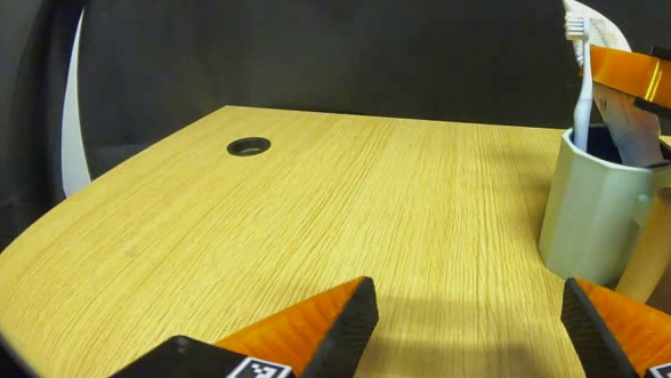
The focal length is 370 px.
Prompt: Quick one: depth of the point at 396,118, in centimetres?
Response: 53.4 centimetres

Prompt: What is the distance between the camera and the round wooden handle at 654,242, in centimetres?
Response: 13.5 centimetres

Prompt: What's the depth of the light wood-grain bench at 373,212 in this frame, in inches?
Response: 13.1 inches

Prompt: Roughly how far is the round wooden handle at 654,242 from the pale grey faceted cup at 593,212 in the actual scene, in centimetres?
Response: 5.0 centimetres

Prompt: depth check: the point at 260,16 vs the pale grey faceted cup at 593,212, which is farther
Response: The point at 260,16

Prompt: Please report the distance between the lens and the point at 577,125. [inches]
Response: 7.6 inches

